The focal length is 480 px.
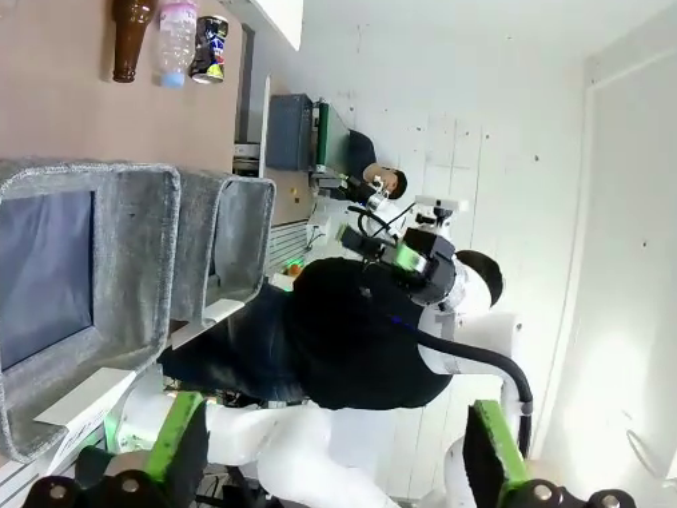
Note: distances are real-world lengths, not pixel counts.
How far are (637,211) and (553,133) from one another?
108.9 cm

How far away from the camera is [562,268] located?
12.183 feet

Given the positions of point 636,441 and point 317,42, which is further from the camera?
point 317,42

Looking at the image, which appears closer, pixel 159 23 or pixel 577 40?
pixel 159 23

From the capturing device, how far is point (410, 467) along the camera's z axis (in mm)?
3801

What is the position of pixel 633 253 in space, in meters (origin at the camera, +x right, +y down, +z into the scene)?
(1.985, -0.036, 2.841)

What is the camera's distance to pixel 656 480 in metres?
2.187

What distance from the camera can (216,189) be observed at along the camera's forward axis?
2.077ft

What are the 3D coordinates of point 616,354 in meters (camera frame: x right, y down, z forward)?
(1.919, 0.654, 2.900)

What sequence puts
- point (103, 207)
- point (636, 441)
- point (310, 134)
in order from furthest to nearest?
point (636, 441), point (310, 134), point (103, 207)

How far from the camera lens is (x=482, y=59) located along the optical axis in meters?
3.596

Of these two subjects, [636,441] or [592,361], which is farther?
[592,361]

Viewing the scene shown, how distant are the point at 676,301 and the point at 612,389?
86.8 centimetres

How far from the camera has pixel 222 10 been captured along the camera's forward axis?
0.821 meters

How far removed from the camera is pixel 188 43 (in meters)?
0.607

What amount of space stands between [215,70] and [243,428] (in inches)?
24.61

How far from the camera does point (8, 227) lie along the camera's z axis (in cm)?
36.6

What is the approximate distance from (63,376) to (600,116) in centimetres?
391.1

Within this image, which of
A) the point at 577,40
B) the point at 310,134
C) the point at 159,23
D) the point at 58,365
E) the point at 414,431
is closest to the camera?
the point at 58,365

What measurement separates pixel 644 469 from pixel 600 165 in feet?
7.243

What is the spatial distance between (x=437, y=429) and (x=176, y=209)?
3.639 metres

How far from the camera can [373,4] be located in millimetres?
3379

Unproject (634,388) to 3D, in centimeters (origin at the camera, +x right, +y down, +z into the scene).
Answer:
(191.6, 81.6, 261.6)
